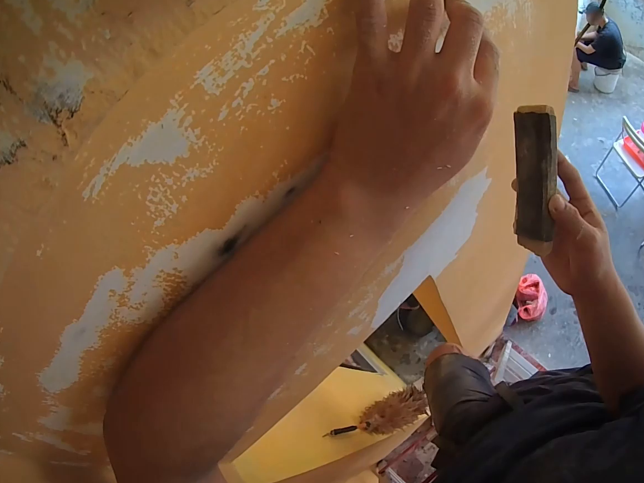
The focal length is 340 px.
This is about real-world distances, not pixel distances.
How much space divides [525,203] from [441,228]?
0.111 metres

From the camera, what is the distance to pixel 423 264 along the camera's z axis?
15.67 inches

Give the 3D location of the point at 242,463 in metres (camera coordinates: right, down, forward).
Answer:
(-0.142, 0.344, 0.444)

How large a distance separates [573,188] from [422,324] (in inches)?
95.18

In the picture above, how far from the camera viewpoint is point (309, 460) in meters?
0.601

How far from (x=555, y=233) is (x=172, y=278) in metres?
0.312

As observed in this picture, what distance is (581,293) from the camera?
270mm

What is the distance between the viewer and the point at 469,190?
0.352m

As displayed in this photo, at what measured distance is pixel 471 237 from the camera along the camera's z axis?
0.442 m

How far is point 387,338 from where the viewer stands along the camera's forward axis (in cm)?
262.4

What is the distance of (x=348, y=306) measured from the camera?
1.112 ft

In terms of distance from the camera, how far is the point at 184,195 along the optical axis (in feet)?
0.522

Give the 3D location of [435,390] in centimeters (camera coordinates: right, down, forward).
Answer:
(23.9, 33.6, 67.9)

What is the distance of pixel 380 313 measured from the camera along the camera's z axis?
15.71 inches

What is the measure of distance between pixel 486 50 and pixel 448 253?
0.310 meters

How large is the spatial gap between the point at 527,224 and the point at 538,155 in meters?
0.065

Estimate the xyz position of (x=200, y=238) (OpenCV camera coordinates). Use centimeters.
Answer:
(-6.7, -0.1, 18.1)

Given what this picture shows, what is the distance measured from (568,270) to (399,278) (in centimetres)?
18.5
